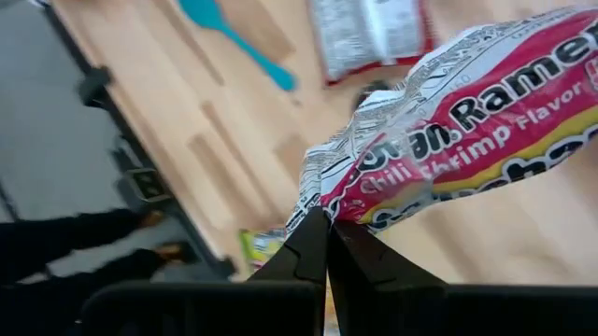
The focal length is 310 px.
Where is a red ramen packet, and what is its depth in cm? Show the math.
Position in the image: (372, 32)
Edges: (320, 42), (426, 18)
Span in pixels = √((426 − 320)² + (42 − 18)²) = 109 px
Physical span ≈ 10.1 cm
Distance = focal length × physical span / span in pixels = 310 × 10.1 / 109 = 28.7 cm
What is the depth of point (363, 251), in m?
0.070
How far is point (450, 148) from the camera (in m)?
0.089
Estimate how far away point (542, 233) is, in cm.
29.2
